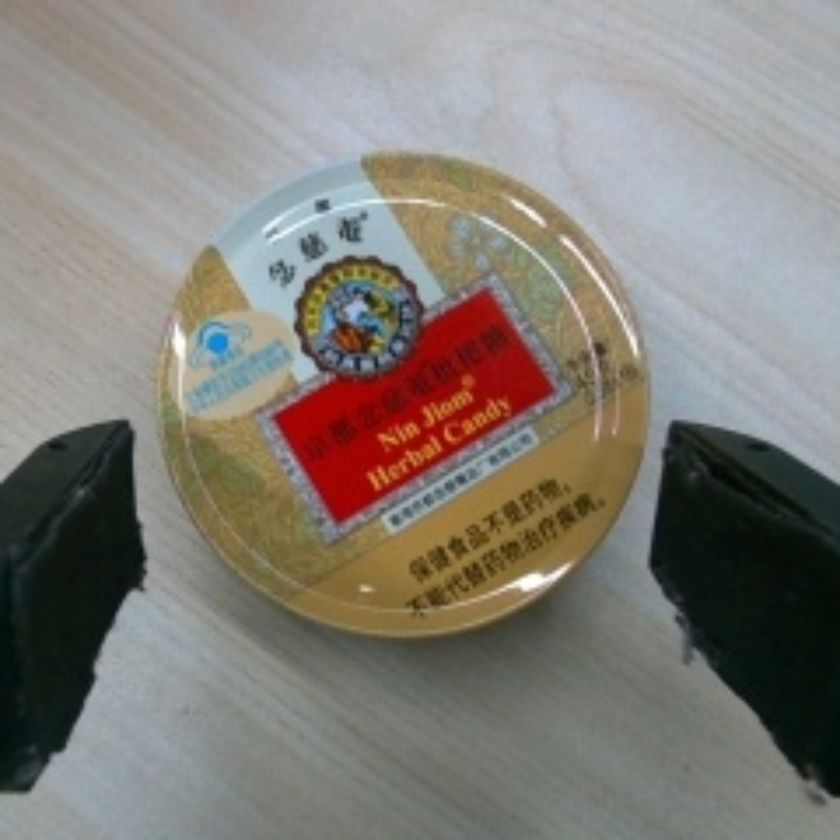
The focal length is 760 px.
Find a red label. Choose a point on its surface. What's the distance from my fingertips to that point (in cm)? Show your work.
Where the fingertips would meet: pixel (387, 463), depth ≈ 11.2 cm
Red label: pixel (372, 428), depth ≈ 10.7 cm
Ahead = object depth - fingertip depth = 10.7 - 11.2 = -0.5 cm
Right of the fingertips ≈ -0.3 cm
Down from the fingertips ≈ -0.5 cm
Total distance = √(ahead² + right² + down²) = √((-0.5)² + (-0.3)² + (-0.5)²) = 0.8 cm
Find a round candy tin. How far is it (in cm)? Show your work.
Pixel: (404, 376)
Edge pixels: (181, 485), (626, 307)
Size in the image = √((626 - 181)² + (485 - 307)²) = 479 px
Real size ≈ 6.8 cm
Distance = focal length × real size / size in the image = 760 × 6.8 / 479 = 10.8 cm
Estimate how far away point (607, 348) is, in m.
0.11
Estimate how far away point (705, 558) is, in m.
0.08
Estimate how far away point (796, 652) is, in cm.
7.0
